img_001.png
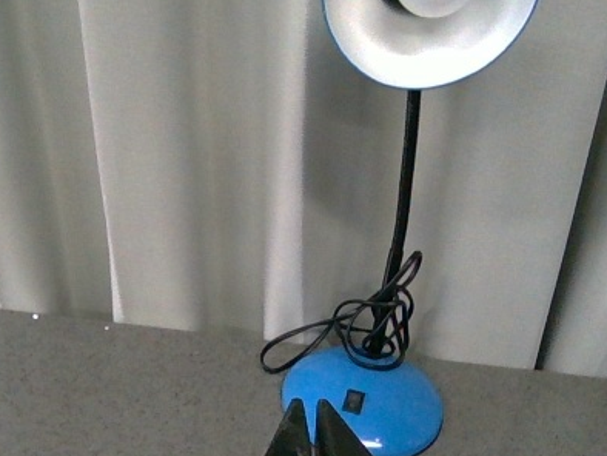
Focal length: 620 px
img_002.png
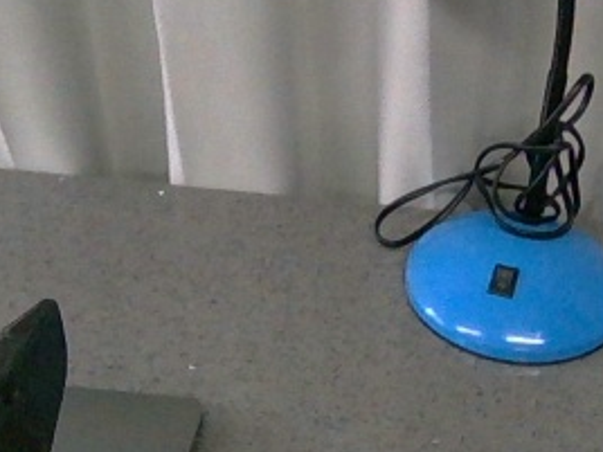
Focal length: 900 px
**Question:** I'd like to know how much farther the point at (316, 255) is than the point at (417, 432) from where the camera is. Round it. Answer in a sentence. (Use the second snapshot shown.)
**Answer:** How much farther the point at (316, 255) is than the point at (417, 432) from the camera: 0.12 metres.

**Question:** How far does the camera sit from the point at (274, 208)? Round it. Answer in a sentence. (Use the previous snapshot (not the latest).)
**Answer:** The photo places the point at (274, 208) at a depth of 0.54 metres.

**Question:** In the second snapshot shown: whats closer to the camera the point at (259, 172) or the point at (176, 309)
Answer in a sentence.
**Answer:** Weighing the point at (259, 172) against the point at (176, 309) for camera distance, the nearer is the point at (176, 309).

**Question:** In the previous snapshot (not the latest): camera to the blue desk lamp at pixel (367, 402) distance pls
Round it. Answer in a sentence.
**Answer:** Seen from the camera, the blue desk lamp at pixel (367, 402) lies at a depth of 0.50 metres.

